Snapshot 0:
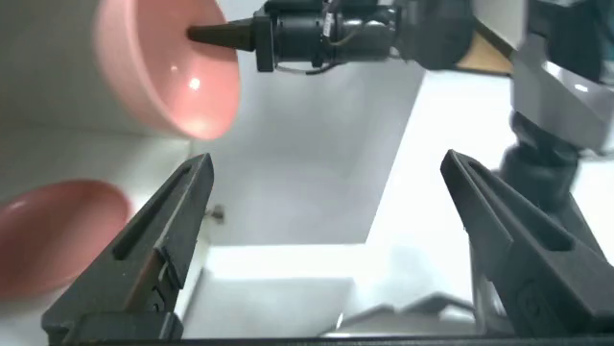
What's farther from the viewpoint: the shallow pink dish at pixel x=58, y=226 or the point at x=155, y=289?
the shallow pink dish at pixel x=58, y=226
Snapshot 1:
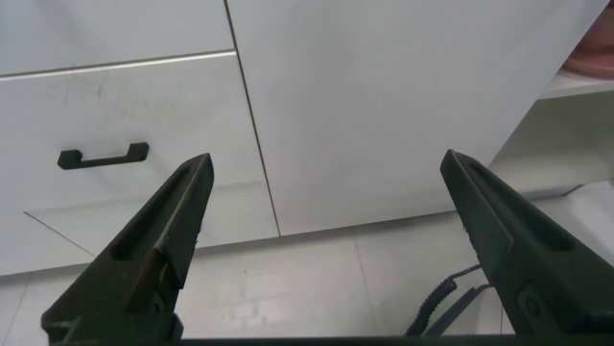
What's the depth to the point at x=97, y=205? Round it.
about 47 centimeters
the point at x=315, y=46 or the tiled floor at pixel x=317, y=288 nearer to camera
the point at x=315, y=46
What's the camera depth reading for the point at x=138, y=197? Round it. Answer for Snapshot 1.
about 47 centimeters
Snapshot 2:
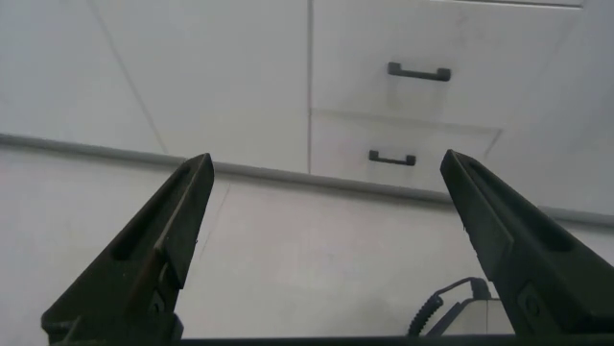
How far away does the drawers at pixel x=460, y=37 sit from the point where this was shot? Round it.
about 50 centimeters
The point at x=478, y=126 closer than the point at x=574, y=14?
no
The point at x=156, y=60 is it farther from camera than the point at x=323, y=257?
no
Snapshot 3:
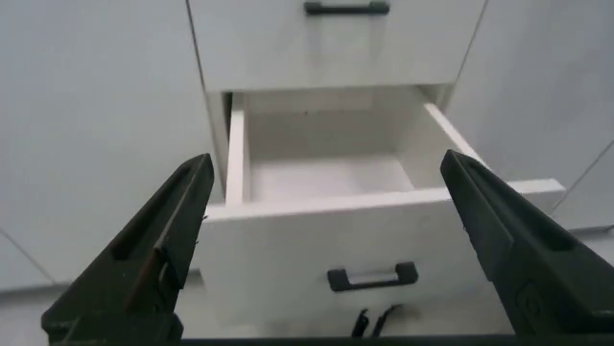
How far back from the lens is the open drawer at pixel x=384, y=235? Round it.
about 32 centimeters
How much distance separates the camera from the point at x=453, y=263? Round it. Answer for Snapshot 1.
about 73 centimeters
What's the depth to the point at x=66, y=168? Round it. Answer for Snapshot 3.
about 48 centimeters
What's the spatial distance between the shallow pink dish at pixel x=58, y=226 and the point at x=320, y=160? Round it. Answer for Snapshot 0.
about 43 centimeters
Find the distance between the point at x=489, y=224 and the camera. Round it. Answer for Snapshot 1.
about 10 centimeters
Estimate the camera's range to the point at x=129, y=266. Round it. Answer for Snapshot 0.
about 7 centimeters
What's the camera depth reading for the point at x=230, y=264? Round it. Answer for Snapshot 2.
about 77 centimeters
